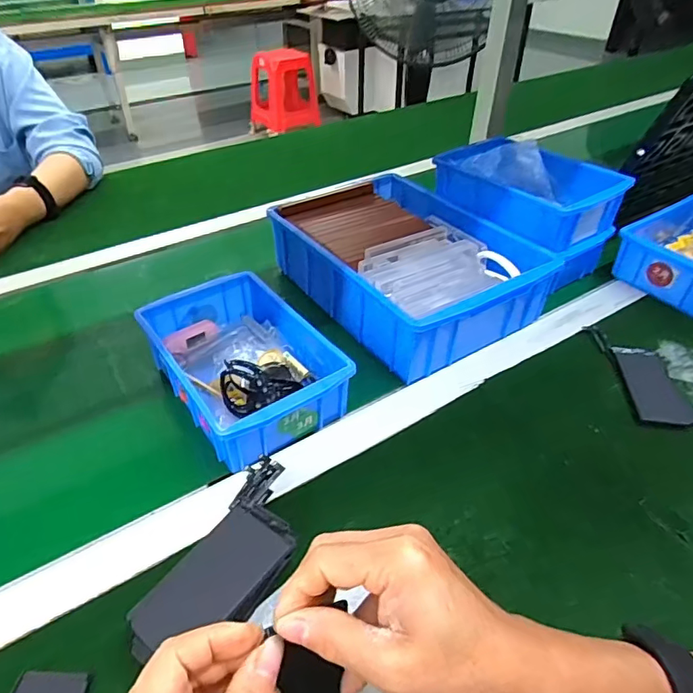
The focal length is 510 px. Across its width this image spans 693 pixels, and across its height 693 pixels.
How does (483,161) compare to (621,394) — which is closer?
(621,394)

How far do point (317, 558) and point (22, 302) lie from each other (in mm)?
552

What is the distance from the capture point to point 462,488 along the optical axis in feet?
1.399

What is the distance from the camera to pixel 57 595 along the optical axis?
1.145 feet

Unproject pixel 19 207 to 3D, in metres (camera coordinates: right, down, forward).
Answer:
(-0.475, -0.203, 0.724)

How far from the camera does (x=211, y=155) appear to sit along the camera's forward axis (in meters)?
1.041

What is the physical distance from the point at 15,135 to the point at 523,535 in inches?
39.04

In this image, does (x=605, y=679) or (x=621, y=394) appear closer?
(x=605, y=679)

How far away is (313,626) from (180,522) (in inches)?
7.61

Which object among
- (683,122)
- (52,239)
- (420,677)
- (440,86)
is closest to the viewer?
(420,677)

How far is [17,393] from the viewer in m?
0.500

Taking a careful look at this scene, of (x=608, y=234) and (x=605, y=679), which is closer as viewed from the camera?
(x=605, y=679)

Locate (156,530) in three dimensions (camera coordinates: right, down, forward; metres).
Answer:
(-0.147, 0.142, 0.387)

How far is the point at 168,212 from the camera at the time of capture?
0.839 metres

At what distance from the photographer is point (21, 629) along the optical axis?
33.1cm

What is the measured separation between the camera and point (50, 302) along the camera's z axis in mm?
602

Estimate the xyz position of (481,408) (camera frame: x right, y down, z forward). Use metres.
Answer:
(0.130, 0.060, 0.500)

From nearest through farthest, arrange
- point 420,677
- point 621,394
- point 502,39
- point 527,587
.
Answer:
point 420,677 → point 527,587 → point 621,394 → point 502,39

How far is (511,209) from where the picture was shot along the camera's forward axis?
59.2 cm

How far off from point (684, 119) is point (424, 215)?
29.5cm

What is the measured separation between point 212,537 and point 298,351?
222 millimetres

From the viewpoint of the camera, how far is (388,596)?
226 mm

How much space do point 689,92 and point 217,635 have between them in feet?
2.075
